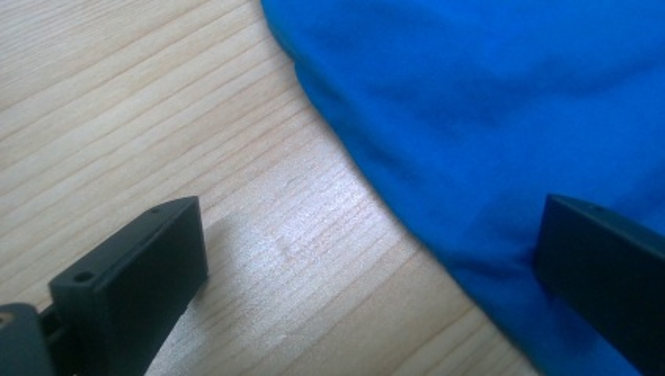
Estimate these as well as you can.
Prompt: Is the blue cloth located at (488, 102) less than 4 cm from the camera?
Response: no

